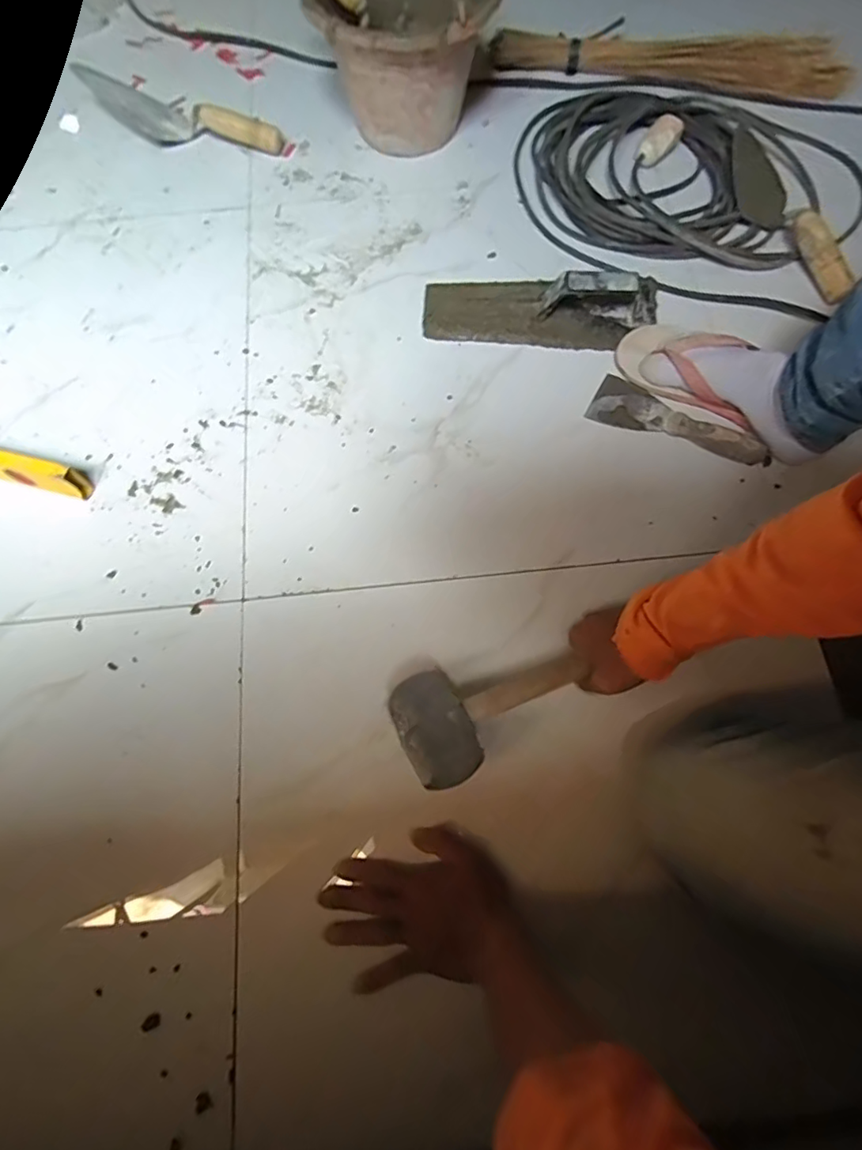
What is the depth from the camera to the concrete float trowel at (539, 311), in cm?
66.8
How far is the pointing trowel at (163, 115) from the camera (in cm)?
81.4
